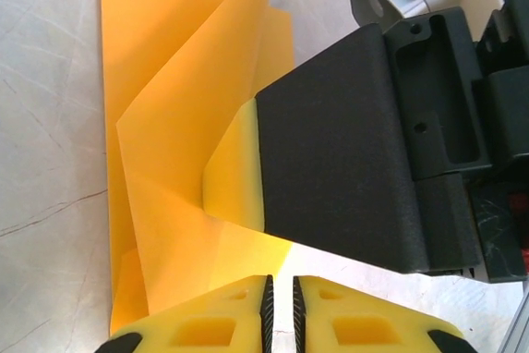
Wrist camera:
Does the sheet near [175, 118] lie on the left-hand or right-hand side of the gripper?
Left for the sheet near [175, 118].
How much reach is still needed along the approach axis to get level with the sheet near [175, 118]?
Roughly 5.3 centimeters.
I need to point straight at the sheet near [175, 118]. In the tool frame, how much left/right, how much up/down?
The gripper should go 3.8 centimeters left and 2.8 centimeters up.
